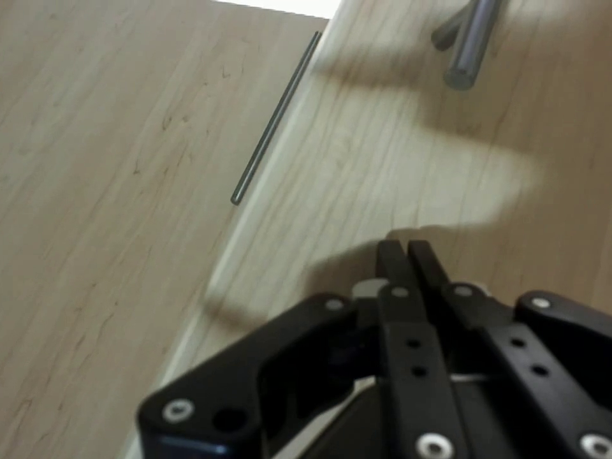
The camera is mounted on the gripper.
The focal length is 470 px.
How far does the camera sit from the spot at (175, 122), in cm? 50.9 cm
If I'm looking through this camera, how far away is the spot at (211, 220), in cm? 45.2 cm
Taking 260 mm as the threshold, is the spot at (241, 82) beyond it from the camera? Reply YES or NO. YES
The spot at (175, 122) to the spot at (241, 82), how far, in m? 0.084 m
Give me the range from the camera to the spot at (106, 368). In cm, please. 41.1 cm
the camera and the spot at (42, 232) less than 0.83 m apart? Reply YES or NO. YES
